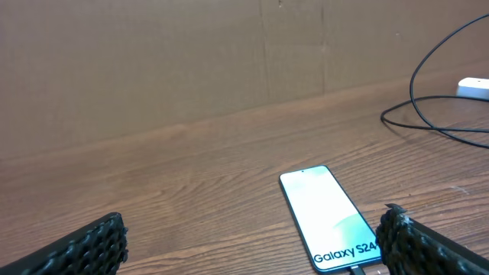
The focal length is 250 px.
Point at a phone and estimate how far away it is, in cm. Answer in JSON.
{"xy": [337, 233], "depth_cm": 27.2}
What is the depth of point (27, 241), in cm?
34.6
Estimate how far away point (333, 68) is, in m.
0.629
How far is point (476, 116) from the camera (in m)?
0.446
